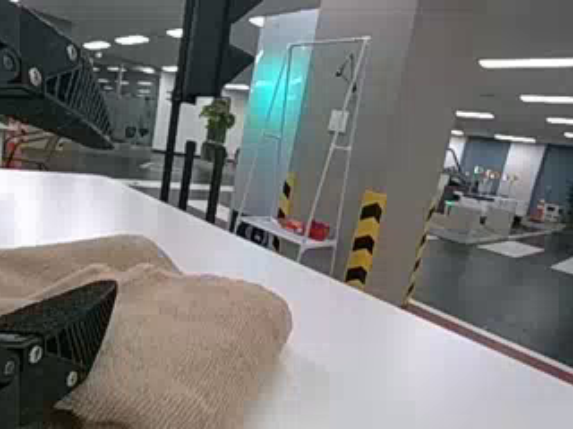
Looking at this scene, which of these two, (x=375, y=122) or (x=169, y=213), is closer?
(x=169, y=213)

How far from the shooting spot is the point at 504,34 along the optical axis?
4836 millimetres

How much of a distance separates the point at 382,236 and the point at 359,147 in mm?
563

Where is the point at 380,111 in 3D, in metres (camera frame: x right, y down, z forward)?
(0.522, -0.578, 2.218)

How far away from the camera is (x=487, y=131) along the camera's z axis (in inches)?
320.72

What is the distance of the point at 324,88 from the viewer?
249.5 cm

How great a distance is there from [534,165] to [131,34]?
8.300m

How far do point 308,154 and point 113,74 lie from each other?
558.5 cm

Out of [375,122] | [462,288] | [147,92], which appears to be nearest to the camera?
[375,122]

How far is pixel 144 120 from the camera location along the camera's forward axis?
6.659 m

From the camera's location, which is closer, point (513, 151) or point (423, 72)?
point (423, 72)

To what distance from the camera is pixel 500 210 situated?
7.600 m

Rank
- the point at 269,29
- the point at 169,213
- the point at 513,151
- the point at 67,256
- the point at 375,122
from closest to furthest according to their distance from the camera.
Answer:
the point at 67,256
the point at 169,213
the point at 375,122
the point at 269,29
the point at 513,151

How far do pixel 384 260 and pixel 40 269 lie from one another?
92.96 inches

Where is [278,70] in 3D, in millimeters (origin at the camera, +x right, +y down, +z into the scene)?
(-64, -1075, 2892)

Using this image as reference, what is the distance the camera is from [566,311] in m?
3.634

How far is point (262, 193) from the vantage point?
114.19 inches

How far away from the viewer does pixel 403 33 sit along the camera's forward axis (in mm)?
2107

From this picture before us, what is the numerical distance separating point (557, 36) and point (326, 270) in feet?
14.241

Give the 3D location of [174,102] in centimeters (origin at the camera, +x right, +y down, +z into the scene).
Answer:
(-63.9, -63.8, 216.6)

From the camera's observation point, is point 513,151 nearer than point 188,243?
No

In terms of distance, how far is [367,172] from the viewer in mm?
2282

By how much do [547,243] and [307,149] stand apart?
23.909 ft
